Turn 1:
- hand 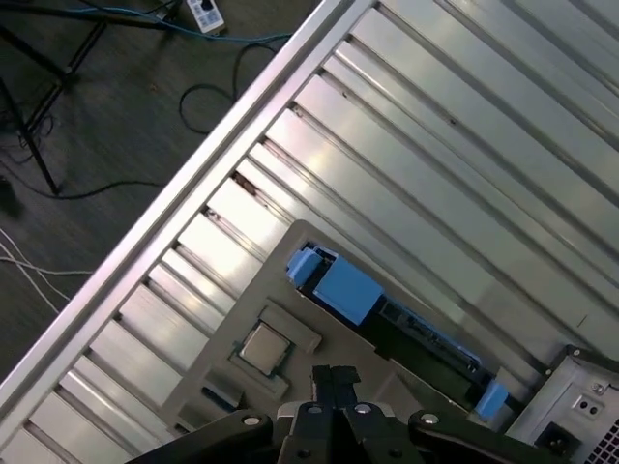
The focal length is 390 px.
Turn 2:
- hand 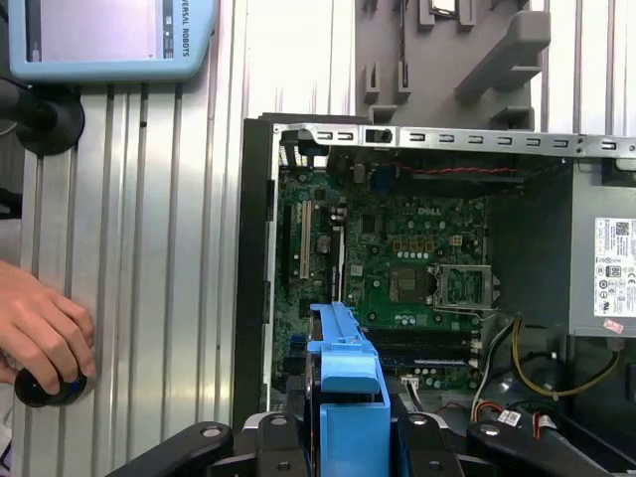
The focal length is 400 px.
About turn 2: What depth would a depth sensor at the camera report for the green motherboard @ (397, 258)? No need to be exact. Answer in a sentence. The green motherboard @ (397, 258) sits 446 mm from the camera.
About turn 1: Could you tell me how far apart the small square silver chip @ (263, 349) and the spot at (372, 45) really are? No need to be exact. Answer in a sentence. The real-world distance between the small square silver chip @ (263, 349) and the spot at (372, 45) is approximately 282 mm.
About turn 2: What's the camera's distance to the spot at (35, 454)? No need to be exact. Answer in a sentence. Seen from the camera, the spot at (35, 454) lies at a depth of 454 mm.
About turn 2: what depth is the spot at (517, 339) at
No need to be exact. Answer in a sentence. The depth at the spot at (517, 339) is 424 mm.
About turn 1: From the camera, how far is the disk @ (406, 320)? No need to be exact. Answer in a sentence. Seen from the camera, the disk @ (406, 320) lies at a depth of 180 mm.
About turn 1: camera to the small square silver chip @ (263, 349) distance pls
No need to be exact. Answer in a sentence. Along the camera's viewing axis, the small square silver chip @ (263, 349) is 315 mm out.
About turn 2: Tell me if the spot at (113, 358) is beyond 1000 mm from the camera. no
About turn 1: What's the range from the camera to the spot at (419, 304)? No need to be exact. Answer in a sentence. The estimated depth of the spot at (419, 304) from the camera is 328 mm.
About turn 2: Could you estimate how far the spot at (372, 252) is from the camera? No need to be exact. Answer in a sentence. The depth of the spot at (372, 252) is 446 mm.
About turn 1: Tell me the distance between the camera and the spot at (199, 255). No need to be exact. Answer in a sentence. The spot at (199, 255) is at a depth of 335 mm.
